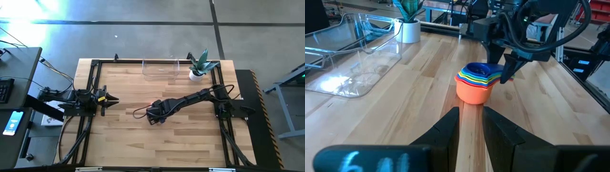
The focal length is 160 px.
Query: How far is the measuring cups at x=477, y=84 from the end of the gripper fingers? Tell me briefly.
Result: That's about 19.9cm.
